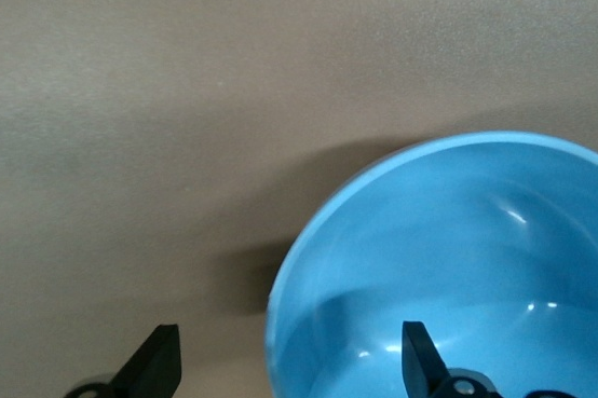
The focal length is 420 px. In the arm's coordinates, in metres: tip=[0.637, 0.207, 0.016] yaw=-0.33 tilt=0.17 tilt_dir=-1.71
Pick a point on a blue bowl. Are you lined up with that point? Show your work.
Blue bowl: at (515, 242)
Where the gripper would land: (292, 335)
Offset right in the picture ≈ 0.090 m
Offset up in the picture ≈ 0.032 m
Picture right, in the arm's axes = (cos(yaw), sin(yaw)) = (cos(-0.33), sin(-0.33)) = (0.946, -0.324)
Picture up, in the arm's axes = (-sin(yaw), cos(yaw)) = (0.324, 0.946)
Move = offset right × picture right + offset up × picture up = 0.090 × (0.946, -0.324) + 0.032 × (0.324, 0.946) = (0.096, 0.001) m
Target = tip + move = (0.637, 0.207) + (0.096, 0.001) = (0.733, 0.208) m
Distance to move = √(0.096² + 0.001²) = 0.096 m
Lined up (within 0.02 m)? 0.096 ≥ 0.02, so no
